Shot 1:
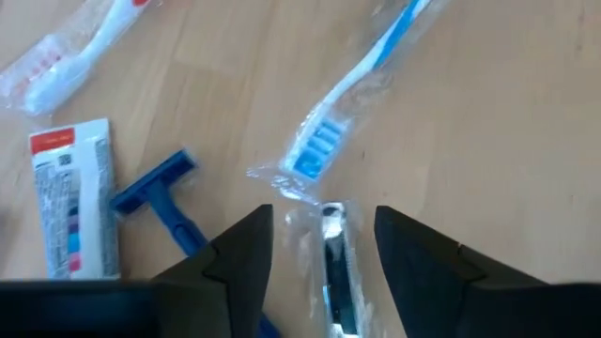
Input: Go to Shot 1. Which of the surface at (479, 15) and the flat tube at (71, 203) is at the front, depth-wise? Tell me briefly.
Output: The flat tube at (71, 203) is in front.
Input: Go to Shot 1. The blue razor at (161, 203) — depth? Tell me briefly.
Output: Depth: 13.9 cm.
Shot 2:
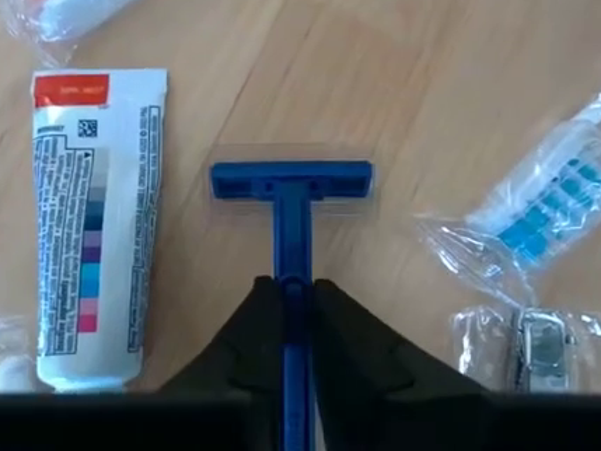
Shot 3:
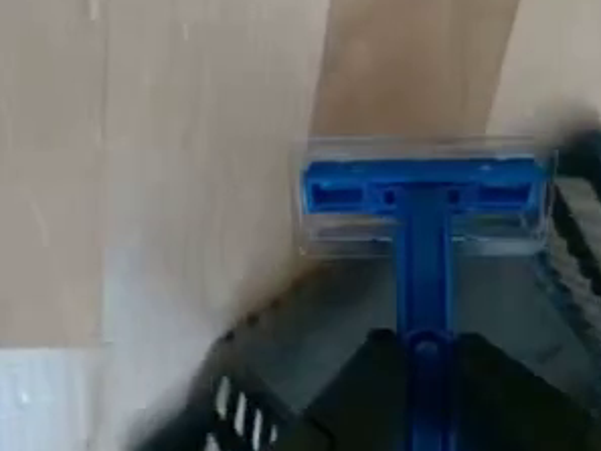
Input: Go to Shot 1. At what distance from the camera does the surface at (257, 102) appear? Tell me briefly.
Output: Roughly 15.5 cm.
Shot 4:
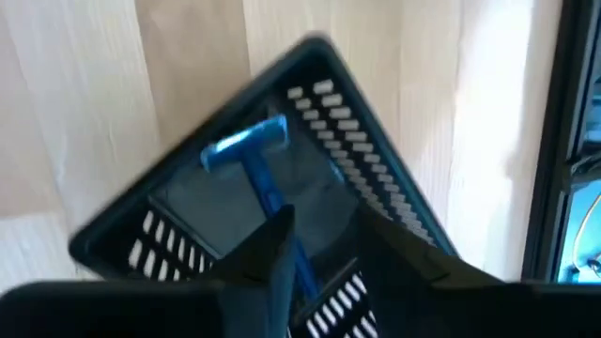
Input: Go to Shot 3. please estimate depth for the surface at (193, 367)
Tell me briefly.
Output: It's about 18.0 cm away.
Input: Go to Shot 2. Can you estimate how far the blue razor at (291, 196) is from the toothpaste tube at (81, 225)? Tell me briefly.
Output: approx 5.2 cm
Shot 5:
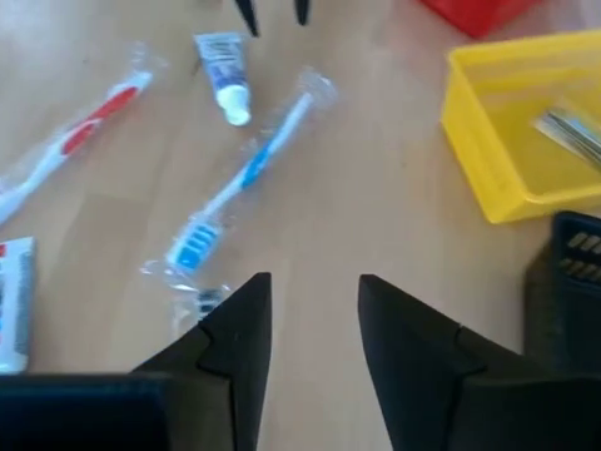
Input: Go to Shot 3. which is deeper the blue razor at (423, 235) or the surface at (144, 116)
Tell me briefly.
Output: The surface at (144, 116) is farther.
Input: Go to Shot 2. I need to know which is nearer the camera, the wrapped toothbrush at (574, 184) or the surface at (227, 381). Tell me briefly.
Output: Closer: the surface at (227, 381)
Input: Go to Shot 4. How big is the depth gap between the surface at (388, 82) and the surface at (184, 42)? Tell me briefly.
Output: 4.6 cm behind.
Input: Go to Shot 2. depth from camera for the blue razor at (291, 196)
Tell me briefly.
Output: It's 11.5 cm away.
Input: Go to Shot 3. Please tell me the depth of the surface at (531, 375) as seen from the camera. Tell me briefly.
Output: 8.4 cm from the camera.
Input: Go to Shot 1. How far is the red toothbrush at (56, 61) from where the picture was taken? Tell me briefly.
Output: Estimated at 14.5 cm.
